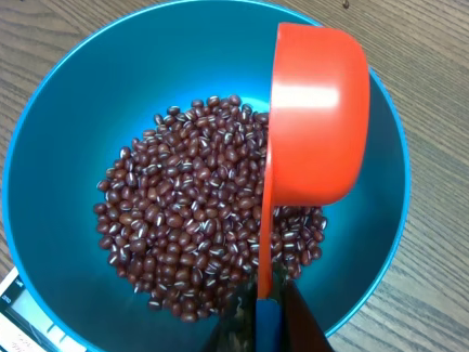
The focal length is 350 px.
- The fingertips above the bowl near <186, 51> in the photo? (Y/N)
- N.
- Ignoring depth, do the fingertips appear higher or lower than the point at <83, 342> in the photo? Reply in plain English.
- The fingertips are higher in the photo.
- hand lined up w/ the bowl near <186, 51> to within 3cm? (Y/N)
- N.
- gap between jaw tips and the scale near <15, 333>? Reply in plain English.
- The scale near <15, 333> lies roughly 7.4in from the fingertips.
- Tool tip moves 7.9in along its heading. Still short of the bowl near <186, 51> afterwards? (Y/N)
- N.
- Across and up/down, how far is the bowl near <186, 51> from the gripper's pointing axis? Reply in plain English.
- Aligning the claw with the bowl near <186, 51> in the gripper frame takes 2.0in to the left and 2.0in up.
